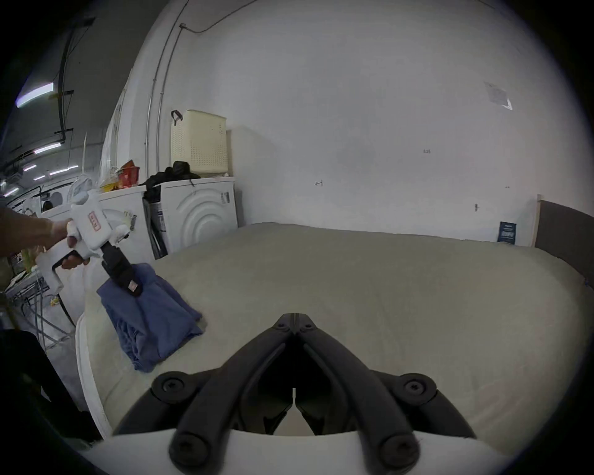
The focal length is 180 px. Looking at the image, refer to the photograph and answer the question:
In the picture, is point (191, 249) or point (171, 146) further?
point (171, 146)

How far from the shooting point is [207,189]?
95.7cm

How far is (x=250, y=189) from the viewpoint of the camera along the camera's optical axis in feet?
4.143

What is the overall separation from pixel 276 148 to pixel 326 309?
108.7 cm

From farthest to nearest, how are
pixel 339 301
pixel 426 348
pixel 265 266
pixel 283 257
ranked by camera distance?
pixel 283 257 → pixel 265 266 → pixel 339 301 → pixel 426 348

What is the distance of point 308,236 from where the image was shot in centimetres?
87.1

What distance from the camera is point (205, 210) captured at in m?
0.958

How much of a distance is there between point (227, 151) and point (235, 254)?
3.396 feet

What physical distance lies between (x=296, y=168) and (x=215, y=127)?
0.681 meters

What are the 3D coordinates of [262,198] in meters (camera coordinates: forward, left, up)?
(1.242, 0.249, 0.283)

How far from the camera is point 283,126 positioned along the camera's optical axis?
3.362 ft

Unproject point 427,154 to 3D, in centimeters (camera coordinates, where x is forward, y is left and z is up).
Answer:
(71.5, -71.0, 45.7)

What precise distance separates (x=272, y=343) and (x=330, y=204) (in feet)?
3.367

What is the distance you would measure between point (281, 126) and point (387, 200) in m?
0.827

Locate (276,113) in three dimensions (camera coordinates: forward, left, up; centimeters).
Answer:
(101.5, 14.3, 86.0)

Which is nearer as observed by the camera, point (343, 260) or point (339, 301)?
point (339, 301)

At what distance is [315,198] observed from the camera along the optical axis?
3.526 ft

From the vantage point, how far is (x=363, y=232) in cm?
90.5

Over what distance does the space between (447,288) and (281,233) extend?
2.592 feet

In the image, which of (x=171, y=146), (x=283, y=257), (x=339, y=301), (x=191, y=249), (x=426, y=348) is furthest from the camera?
(x=171, y=146)

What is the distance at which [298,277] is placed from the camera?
1.521 ft

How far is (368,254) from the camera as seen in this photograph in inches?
23.26

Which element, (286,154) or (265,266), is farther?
(286,154)
